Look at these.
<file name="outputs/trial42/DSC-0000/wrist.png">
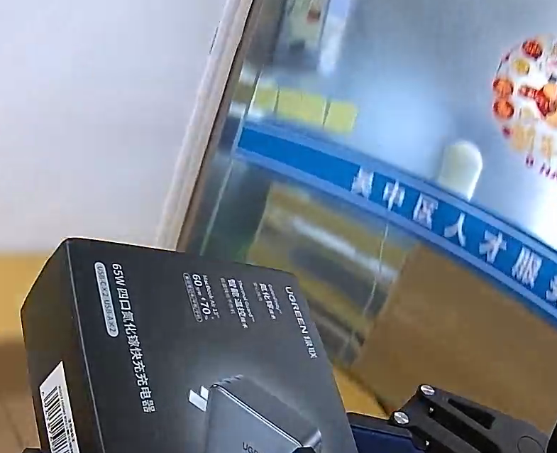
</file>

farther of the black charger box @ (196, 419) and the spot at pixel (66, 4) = the spot at pixel (66, 4)
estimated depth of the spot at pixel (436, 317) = 83.9 cm
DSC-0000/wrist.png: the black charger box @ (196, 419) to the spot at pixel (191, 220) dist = 117.0 cm
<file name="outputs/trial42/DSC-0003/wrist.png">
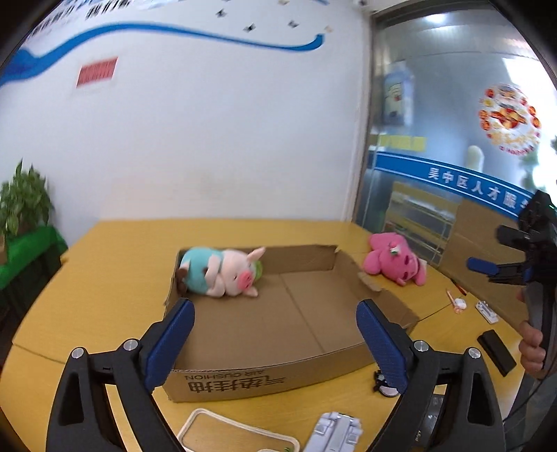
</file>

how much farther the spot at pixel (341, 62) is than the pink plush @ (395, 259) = 26.0 cm
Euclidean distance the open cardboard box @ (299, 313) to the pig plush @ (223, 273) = 18.4 cm
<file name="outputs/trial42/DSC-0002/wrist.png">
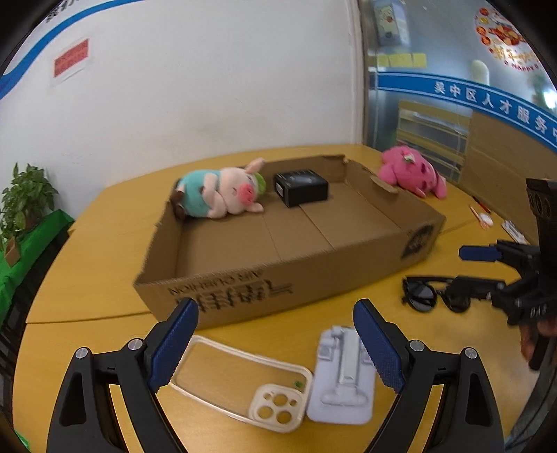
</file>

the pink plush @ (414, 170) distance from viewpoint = 48.7 cm
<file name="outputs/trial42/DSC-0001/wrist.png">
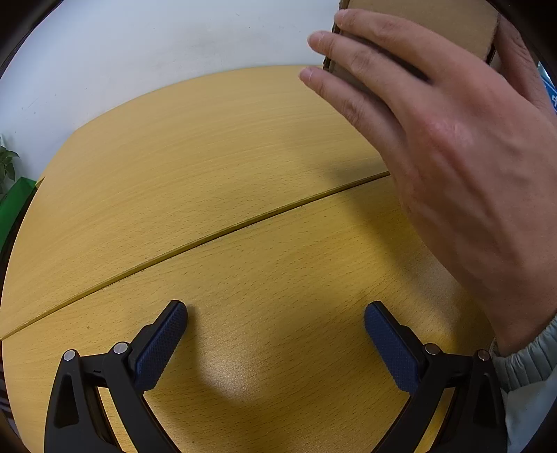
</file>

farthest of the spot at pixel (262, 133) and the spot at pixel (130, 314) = the spot at pixel (262, 133)
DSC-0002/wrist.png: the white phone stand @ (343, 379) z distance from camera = 17.5 cm
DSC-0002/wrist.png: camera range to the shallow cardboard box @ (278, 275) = 21.9 cm
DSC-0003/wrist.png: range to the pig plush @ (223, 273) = 43.0 cm
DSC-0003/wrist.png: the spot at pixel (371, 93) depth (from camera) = 95.3 cm
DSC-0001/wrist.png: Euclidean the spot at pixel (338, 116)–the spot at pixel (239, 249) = 26.6 cm
